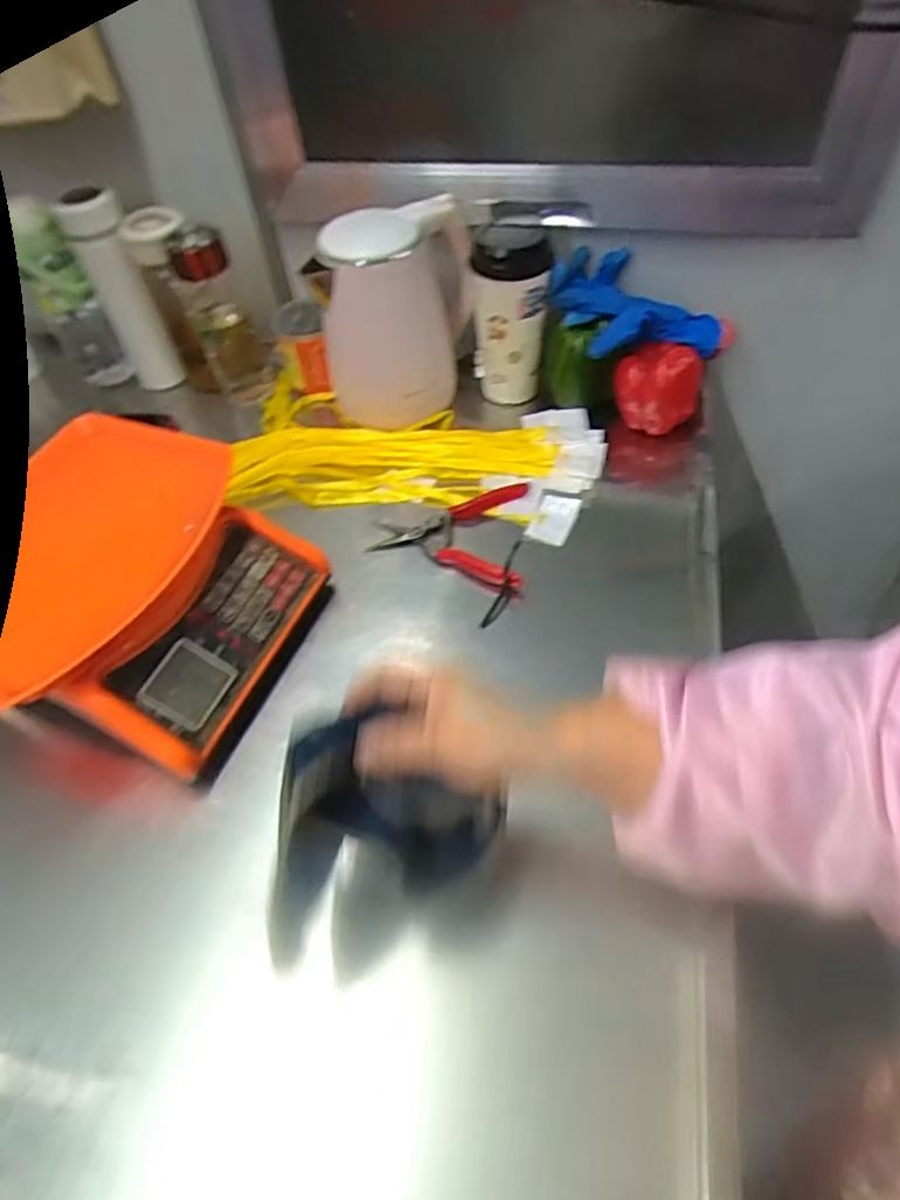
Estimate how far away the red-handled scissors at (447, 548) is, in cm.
67.9
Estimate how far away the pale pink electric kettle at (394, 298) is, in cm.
73.0
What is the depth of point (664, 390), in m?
0.693
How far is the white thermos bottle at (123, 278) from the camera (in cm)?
78.6
